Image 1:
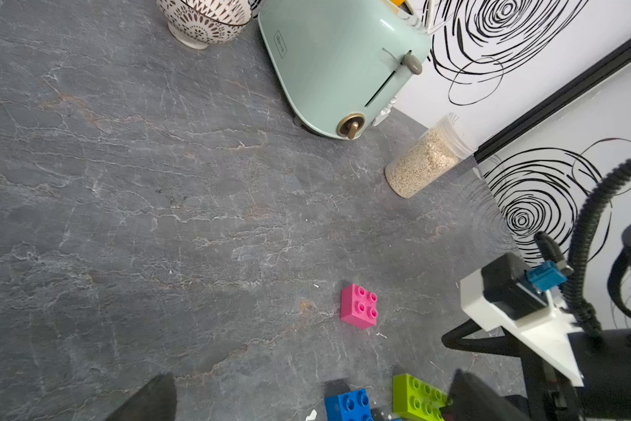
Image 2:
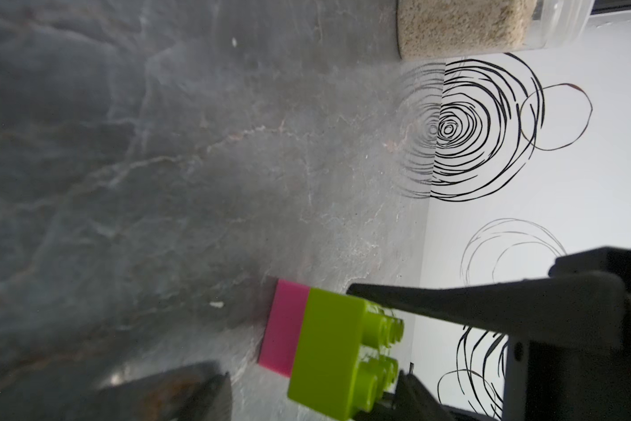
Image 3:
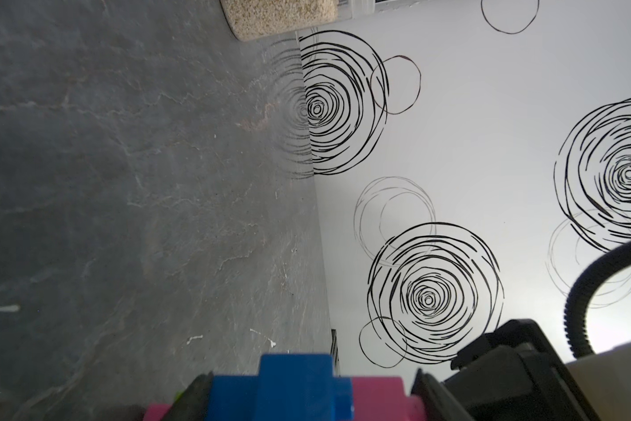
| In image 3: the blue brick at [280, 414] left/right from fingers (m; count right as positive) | -0.007 |
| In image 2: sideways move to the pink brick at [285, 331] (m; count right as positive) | -0.010 |
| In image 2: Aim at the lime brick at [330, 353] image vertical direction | up |
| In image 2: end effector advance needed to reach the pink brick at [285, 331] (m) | 0.021 |
